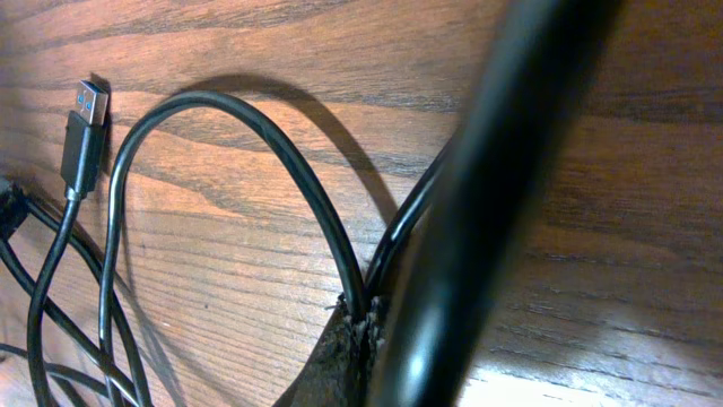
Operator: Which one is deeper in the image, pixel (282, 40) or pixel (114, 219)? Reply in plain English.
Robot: Between pixel (114, 219) and pixel (282, 40), the one lying at greater depth is pixel (114, 219).
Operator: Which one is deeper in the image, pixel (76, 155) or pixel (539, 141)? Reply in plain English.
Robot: Between pixel (539, 141) and pixel (76, 155), the one lying at greater depth is pixel (76, 155).
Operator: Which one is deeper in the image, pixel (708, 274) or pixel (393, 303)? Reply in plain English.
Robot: Between pixel (393, 303) and pixel (708, 274), the one lying at greater depth is pixel (393, 303).
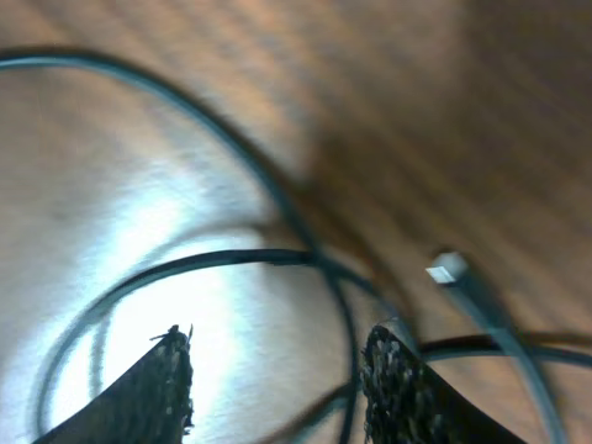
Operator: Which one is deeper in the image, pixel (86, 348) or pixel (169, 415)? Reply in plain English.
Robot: Between pixel (169, 415) and pixel (86, 348), the one lying at greater depth is pixel (86, 348).
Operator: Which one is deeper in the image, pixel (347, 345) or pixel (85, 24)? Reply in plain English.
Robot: Between pixel (85, 24) and pixel (347, 345), the one lying at greater depth is pixel (347, 345).
